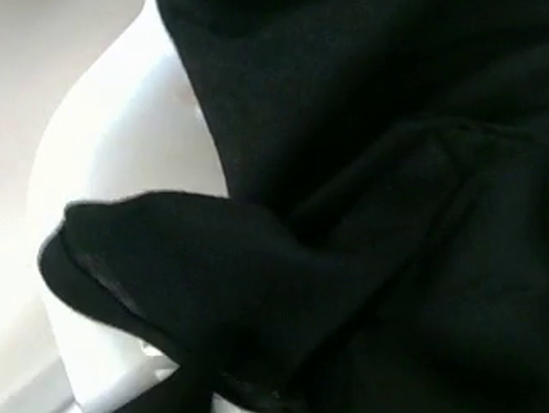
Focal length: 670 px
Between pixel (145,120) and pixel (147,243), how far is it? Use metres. 0.046 m
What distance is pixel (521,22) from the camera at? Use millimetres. 163 mm
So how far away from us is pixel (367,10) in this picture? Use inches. 6.0 in
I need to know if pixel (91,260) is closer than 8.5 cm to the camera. No
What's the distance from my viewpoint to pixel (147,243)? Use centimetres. 13.8 cm
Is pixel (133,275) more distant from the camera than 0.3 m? No
